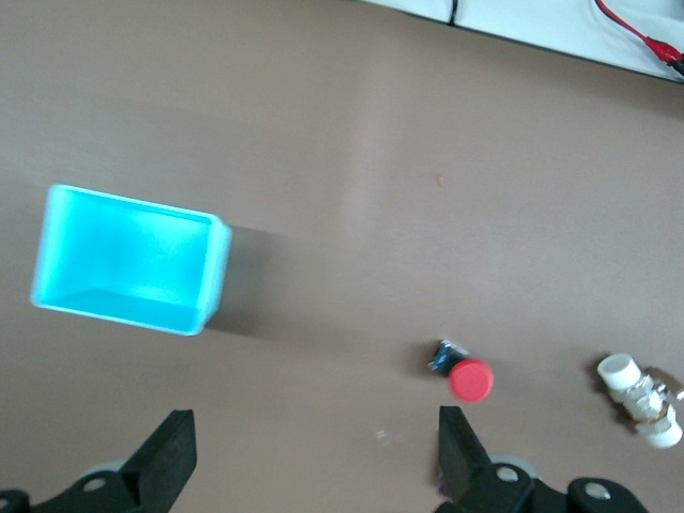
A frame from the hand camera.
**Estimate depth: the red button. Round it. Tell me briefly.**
The depth at the red button is 14 inches.

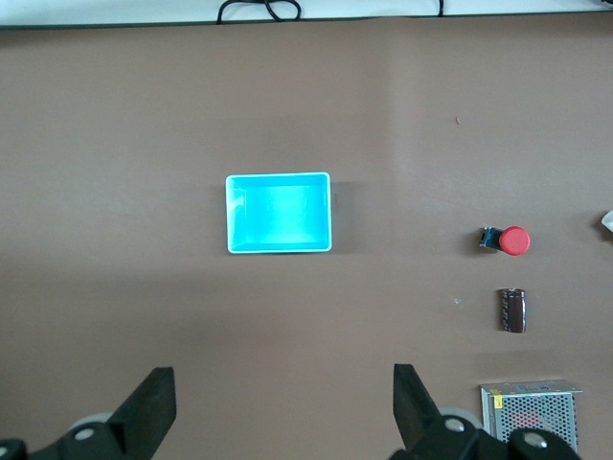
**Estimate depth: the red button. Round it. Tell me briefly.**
The depth at the red button is 19 inches.

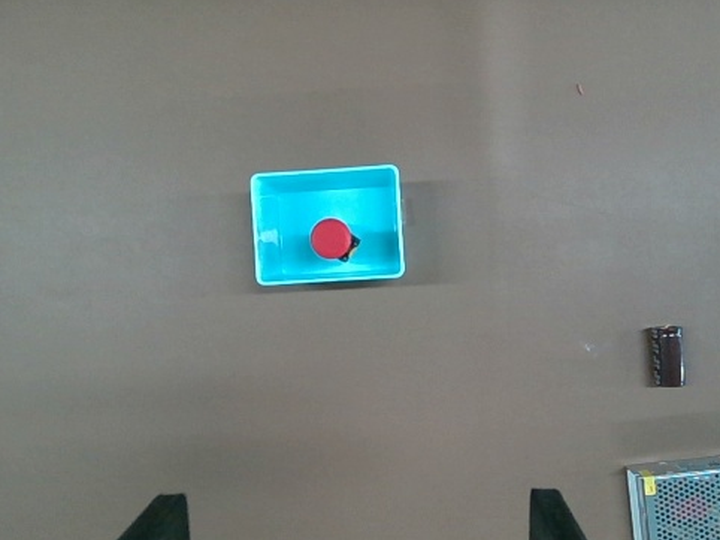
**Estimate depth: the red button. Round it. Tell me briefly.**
The depth at the red button is 21 inches.

